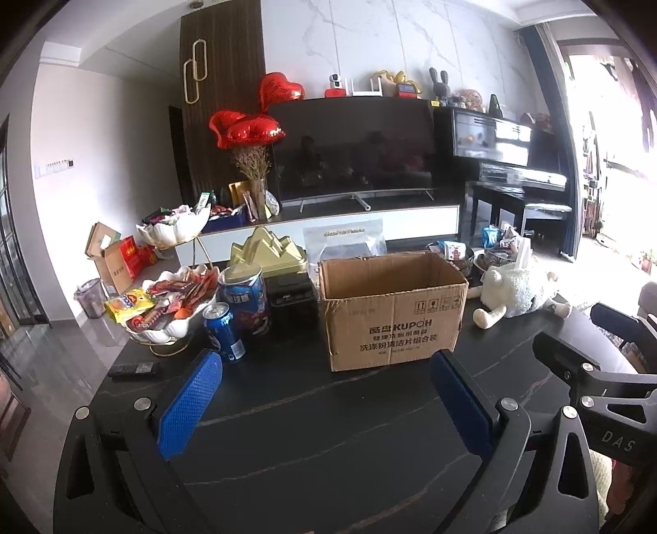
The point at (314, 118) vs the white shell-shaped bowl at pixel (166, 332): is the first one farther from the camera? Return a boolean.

True

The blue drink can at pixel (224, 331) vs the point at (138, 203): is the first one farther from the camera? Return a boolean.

False

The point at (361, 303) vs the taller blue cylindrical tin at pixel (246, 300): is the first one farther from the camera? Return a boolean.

False

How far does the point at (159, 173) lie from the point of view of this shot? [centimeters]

265.4 centimeters

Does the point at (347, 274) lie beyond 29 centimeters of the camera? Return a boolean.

True

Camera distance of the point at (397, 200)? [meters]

1.666 meters

